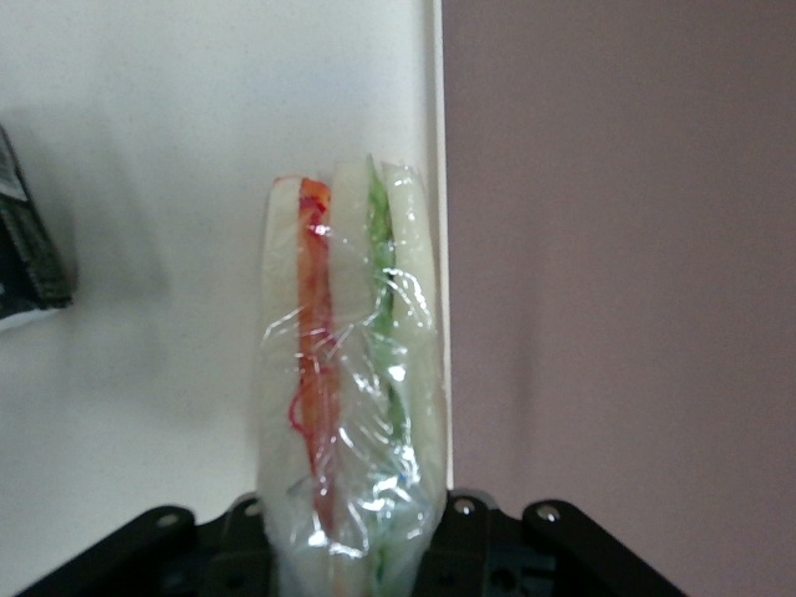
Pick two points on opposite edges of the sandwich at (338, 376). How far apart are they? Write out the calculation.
Actual size ~ 4.8 cm
Edges: (256, 376), (440, 376)
Size in pixels = 440 - 256 = 184 px
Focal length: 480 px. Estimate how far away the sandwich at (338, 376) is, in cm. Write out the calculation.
Depth = focal length * actual size / size in pixels = 480 * 4.8 / 184 = 12.5 cm
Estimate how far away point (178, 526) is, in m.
0.100
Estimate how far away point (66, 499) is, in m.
0.174
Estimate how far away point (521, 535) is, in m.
0.101
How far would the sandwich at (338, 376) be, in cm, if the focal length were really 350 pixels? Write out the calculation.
Depth = focal length * actual size / size in pixels = 350 * 4.8 / 184 = 9.1 cm
